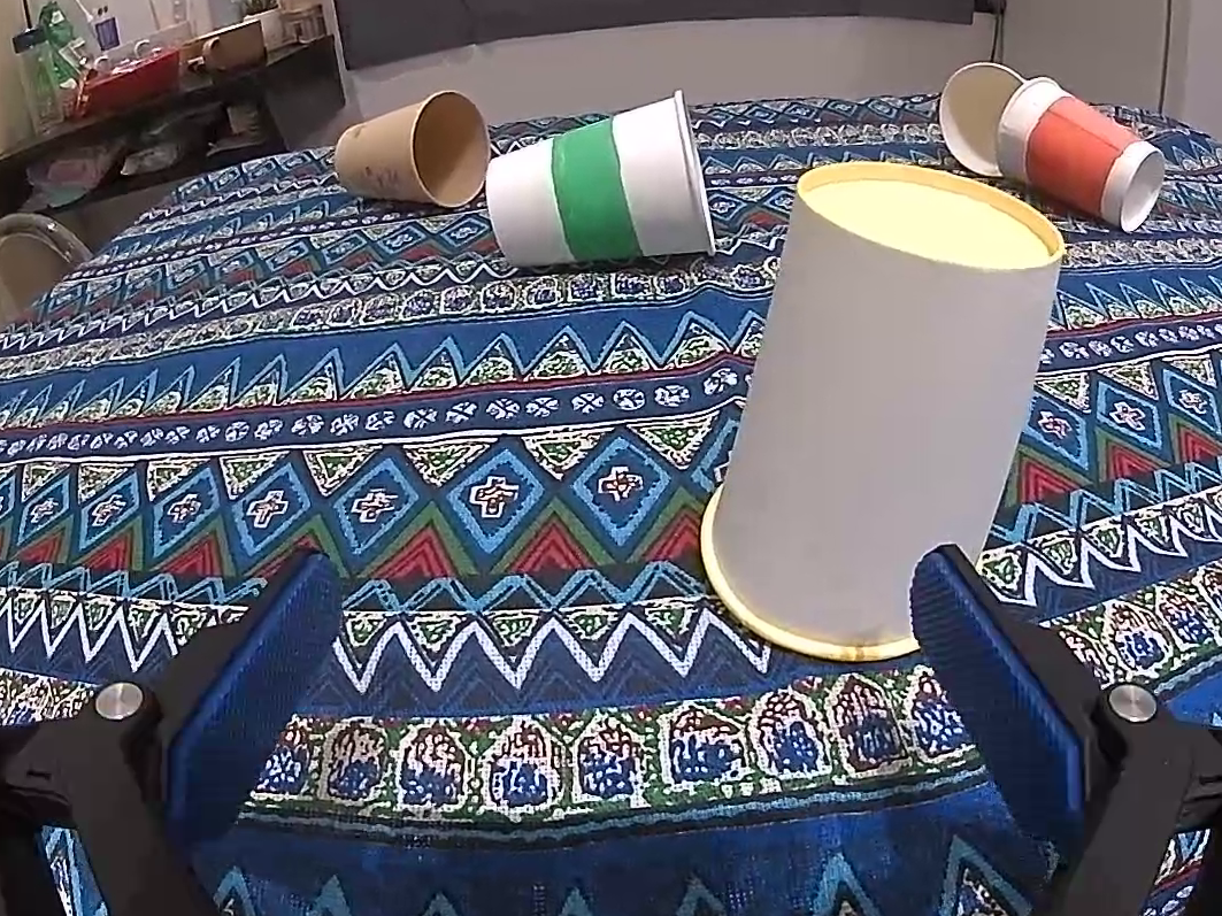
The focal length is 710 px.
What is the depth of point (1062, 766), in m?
0.058
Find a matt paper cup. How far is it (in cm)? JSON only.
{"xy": [614, 189], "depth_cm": 28.3}
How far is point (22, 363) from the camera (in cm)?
30.2
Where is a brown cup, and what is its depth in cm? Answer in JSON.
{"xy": [448, 158], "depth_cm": 43.4}
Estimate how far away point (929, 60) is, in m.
1.179
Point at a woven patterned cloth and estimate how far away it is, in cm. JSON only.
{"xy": [556, 832], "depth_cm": 11.4}
